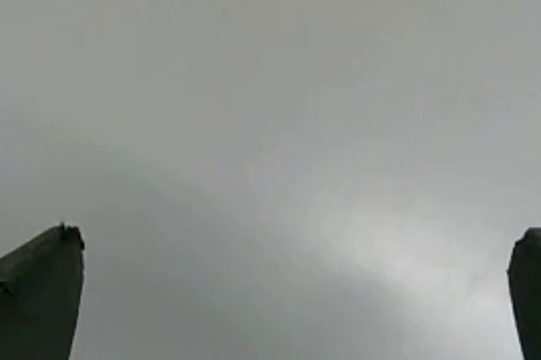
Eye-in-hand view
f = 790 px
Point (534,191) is 0 mm above the table.
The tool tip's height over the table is 326 mm.
